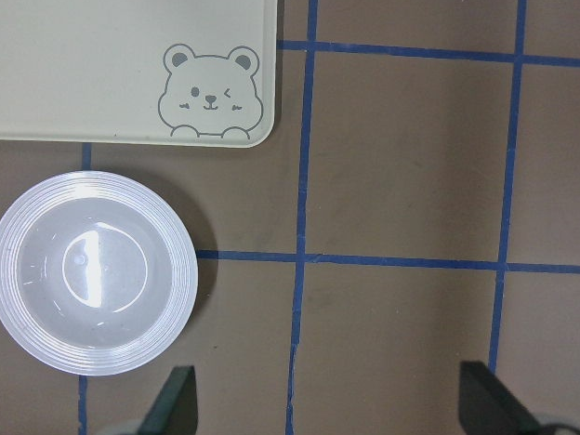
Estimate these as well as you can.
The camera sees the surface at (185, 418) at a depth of 0.13 m.
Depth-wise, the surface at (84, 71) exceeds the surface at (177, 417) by 0.35 m.
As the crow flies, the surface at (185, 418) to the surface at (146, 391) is 0.42 m.
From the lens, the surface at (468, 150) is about 0.49 m away.
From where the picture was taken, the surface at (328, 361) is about 0.51 m away.
